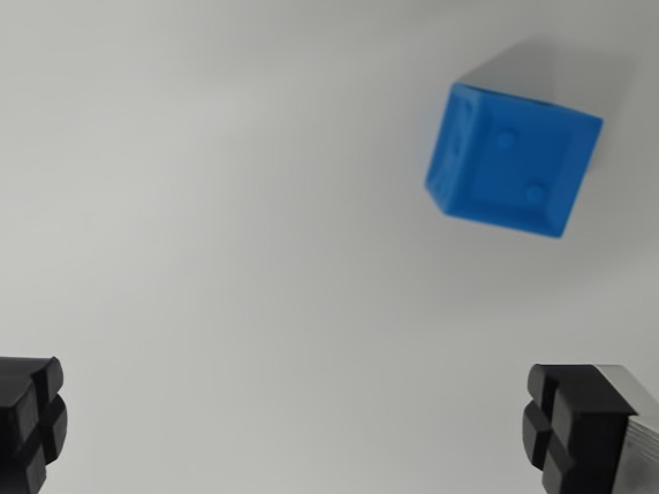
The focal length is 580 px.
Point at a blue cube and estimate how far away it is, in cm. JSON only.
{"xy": [512, 154], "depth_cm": 24.8}
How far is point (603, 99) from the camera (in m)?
0.291
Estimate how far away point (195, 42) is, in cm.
28.5
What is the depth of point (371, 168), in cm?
30.2
